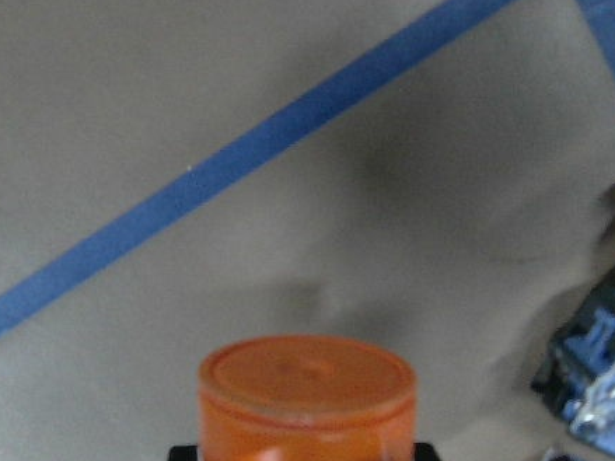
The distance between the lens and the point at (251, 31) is 17.6 centimeters.
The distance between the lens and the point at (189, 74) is 17.7 centimeters.
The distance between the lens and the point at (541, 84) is 18.6 centimeters.
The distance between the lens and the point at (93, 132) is 17.8 centimeters.
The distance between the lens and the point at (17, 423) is 19.4 centimeters.
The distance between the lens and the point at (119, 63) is 17.5 centimeters.
